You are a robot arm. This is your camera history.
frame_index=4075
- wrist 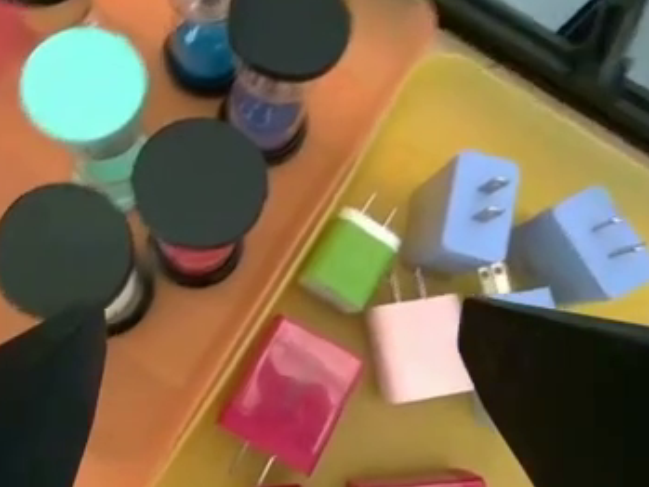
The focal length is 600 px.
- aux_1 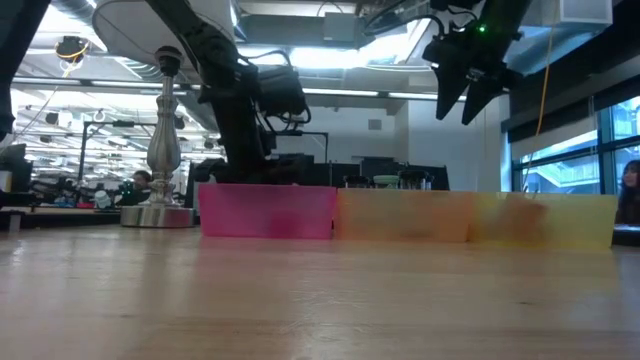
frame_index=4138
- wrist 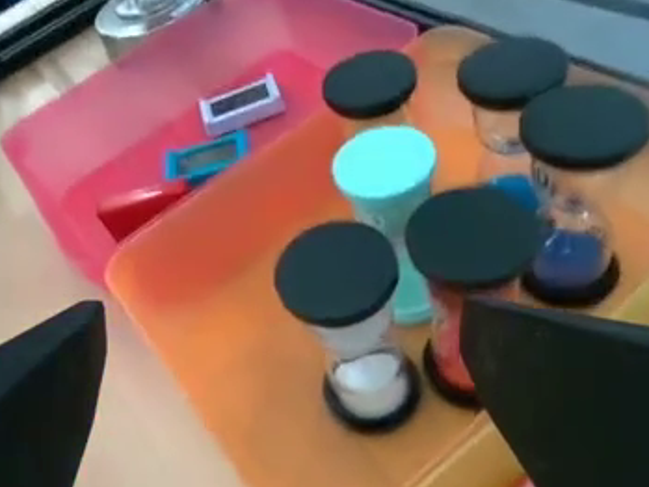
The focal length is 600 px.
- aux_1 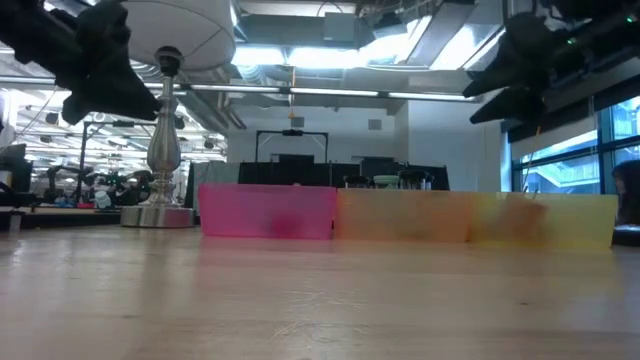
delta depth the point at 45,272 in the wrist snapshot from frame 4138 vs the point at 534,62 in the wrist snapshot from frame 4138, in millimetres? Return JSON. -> {"answer_mm": 128}
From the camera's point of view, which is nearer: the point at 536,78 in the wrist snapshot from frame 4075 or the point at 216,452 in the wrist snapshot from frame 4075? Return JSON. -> {"answer": "point at 216,452 in the wrist snapshot from frame 4075"}
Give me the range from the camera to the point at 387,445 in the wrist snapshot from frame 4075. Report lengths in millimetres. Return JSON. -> {"answer_mm": 295}
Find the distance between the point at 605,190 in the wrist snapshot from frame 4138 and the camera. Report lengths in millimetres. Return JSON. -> {"answer_mm": 263}
